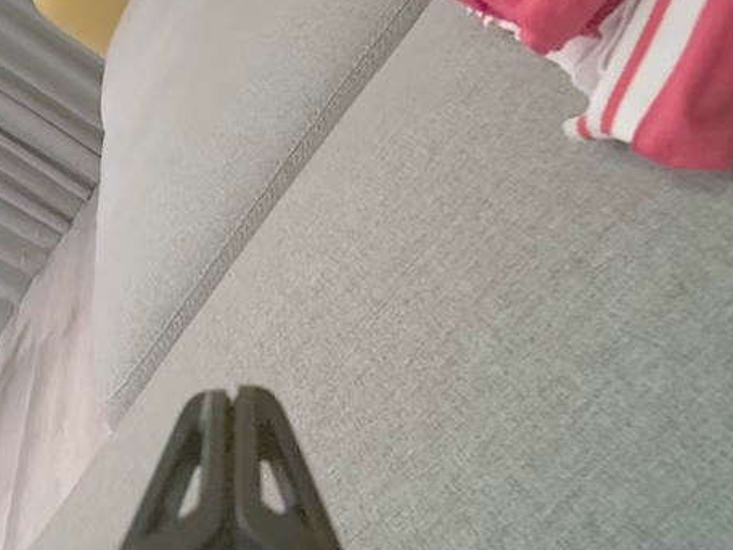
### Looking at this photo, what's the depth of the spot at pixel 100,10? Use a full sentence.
The z-distance from the camera to the spot at pixel 100,10 is 103.6 inches.

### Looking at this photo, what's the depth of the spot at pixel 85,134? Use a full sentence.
The z-distance from the camera to the spot at pixel 85,134 is 141.6 inches.

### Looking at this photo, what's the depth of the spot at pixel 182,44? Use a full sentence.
The z-distance from the camera to the spot at pixel 182,44 is 42.0 inches.

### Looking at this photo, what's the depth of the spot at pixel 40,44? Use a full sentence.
The z-distance from the camera to the spot at pixel 40,44 is 134.4 inches.

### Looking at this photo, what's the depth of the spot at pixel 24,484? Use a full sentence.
The z-distance from the camera to the spot at pixel 24,484 is 77.9 inches.

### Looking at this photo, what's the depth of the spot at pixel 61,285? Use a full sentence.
The z-distance from the camera to the spot at pixel 61,285 is 119.6 inches.

